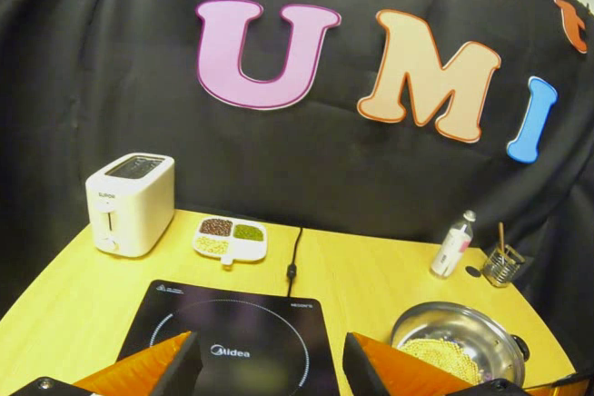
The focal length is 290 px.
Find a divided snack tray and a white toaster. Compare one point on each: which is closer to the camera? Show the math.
Divided snack tray: pixel (231, 240), depth: about 60.6 cm
White toaster: pixel (130, 187), depth: about 44.9 cm
Comparison: 44.9 < 60.6
Closer: white toaster
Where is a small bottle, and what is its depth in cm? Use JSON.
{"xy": [457, 242], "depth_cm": 55.6}
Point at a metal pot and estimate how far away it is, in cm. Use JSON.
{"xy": [444, 321], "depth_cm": 40.4}
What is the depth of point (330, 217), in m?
0.734
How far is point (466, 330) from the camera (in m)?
0.386
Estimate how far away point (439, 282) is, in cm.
59.8
